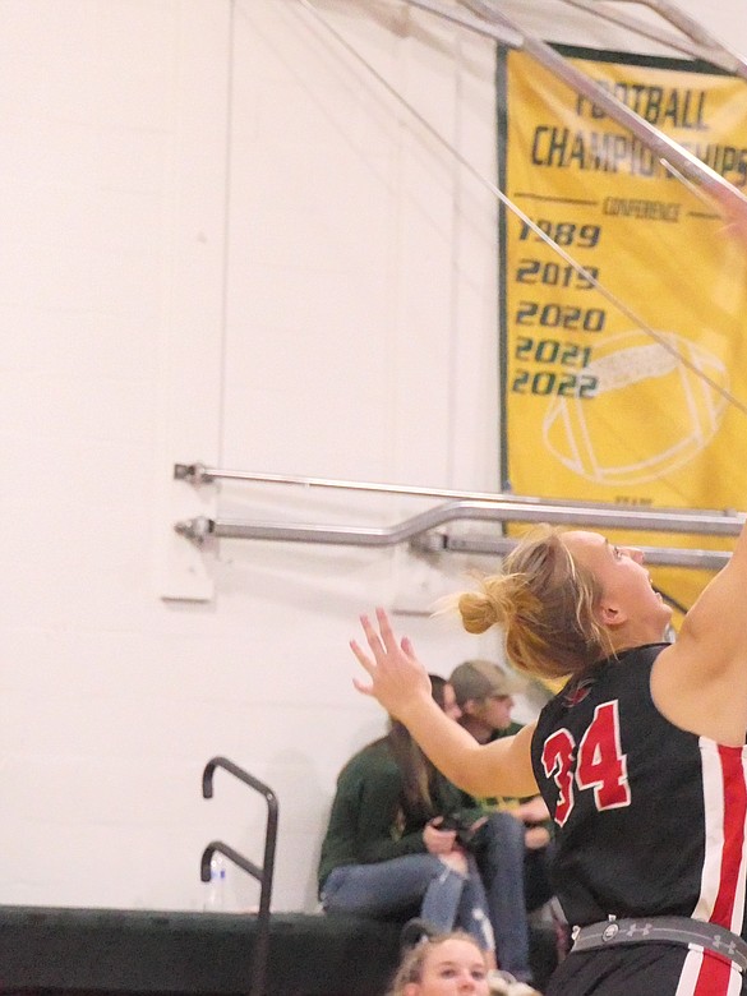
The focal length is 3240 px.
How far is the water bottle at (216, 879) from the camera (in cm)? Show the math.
Edges: (216, 852), (215, 912)
Real size ≈ 21.6 cm
Apparent size = √((216 − 215)² + (912 − 852)²) = 60 px
Distance = focal length × real size ÷ apparent size = 3240 × 21.6 ÷ 60 = 1166.4 cm
